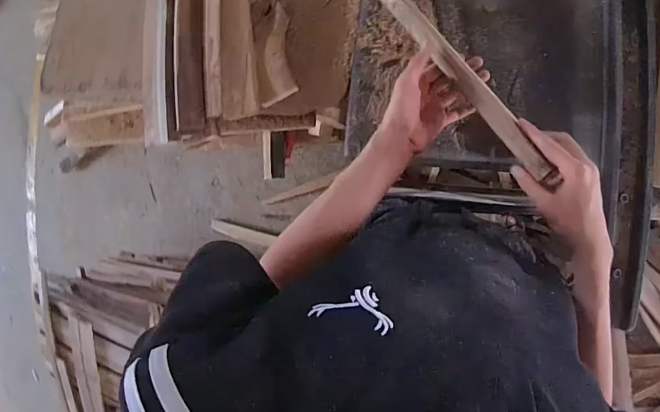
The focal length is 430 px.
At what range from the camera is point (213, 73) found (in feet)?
2.103

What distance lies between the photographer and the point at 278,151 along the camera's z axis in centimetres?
135.7

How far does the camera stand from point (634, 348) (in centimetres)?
94.5

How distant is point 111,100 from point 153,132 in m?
0.183

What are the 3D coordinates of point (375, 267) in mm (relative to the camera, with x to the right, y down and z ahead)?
(32, 46, 315)

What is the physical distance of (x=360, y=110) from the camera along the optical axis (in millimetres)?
634

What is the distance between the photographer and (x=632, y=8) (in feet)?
1.592

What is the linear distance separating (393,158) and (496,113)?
142 mm

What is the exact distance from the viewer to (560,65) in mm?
550

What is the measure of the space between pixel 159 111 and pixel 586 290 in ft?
2.194

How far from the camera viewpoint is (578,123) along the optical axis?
21.71 inches

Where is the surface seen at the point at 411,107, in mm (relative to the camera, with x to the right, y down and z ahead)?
(94, -114, 479)

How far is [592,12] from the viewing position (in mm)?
525

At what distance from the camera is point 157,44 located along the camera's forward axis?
2.149 feet

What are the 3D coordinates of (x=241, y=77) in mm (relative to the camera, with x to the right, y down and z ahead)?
(-148, -195, 645)

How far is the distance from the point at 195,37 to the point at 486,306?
60.3 cm

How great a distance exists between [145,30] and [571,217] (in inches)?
29.34
